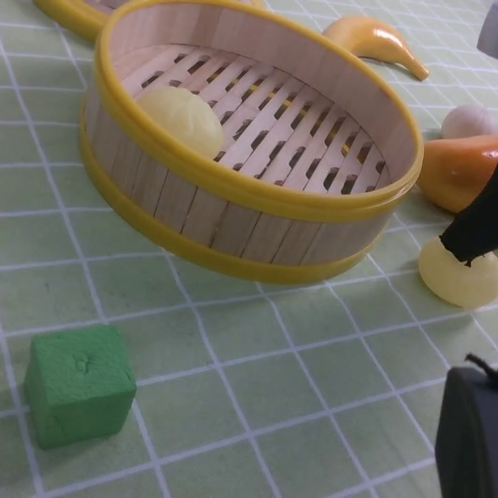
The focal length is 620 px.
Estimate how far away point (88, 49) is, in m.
0.473
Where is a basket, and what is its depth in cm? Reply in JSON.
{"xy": [271, 211], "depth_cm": 32.8}
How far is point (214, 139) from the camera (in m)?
0.363
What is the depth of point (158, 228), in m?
0.352
